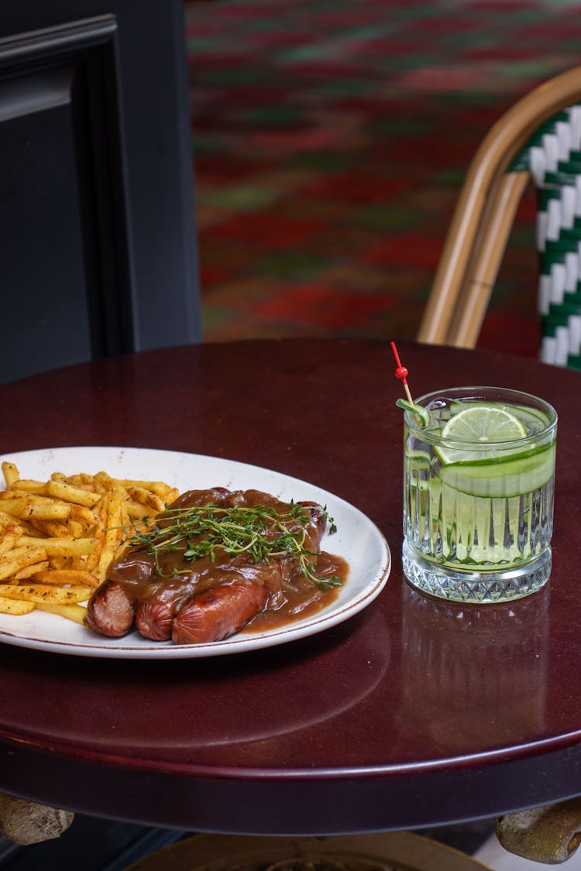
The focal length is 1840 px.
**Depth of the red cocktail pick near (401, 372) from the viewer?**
~0.999 m.

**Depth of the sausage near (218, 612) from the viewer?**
~0.887 m.

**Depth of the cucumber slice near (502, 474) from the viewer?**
~0.940 m.

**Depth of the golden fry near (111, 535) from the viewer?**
~0.972 m.

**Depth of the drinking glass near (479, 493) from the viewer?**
~0.943 m.

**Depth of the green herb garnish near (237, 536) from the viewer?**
~0.947 m.

